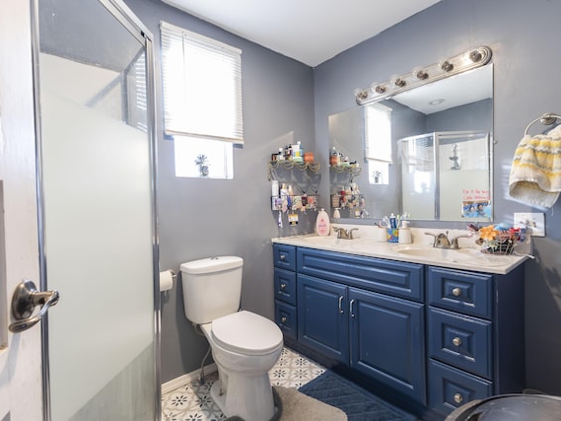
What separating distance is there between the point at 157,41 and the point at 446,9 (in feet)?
5.92

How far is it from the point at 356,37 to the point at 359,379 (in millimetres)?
2401

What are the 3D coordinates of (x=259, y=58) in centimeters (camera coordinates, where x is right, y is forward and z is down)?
(-16, 223, -120)

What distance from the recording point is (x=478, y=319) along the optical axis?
122 cm

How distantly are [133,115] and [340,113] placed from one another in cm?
169

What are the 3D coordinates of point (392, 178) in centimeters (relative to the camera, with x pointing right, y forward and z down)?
(84, 209, -24)

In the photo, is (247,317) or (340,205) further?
(340,205)

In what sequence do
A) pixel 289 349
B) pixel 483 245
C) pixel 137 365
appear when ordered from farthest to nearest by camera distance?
pixel 289 349, pixel 483 245, pixel 137 365

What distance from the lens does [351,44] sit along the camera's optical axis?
2231mm

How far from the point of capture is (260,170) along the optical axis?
2.23m

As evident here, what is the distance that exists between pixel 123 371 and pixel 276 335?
69 centimetres

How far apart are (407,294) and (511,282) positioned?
1.52ft

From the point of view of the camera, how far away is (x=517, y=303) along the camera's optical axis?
1394 millimetres

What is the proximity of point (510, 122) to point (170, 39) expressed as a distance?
206 centimetres

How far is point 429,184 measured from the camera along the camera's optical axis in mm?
1895

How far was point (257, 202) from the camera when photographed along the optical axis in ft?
7.27

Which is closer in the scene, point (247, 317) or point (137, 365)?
point (137, 365)

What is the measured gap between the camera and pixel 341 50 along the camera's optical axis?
232 centimetres

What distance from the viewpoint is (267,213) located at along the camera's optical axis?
2270 millimetres

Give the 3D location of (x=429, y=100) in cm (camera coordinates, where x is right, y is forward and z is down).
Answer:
(100, 187, -74)

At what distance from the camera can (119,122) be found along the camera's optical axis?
1146 millimetres

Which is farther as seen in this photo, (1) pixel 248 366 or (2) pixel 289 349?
(2) pixel 289 349

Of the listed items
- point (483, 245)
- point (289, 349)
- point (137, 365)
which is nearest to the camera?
point (137, 365)
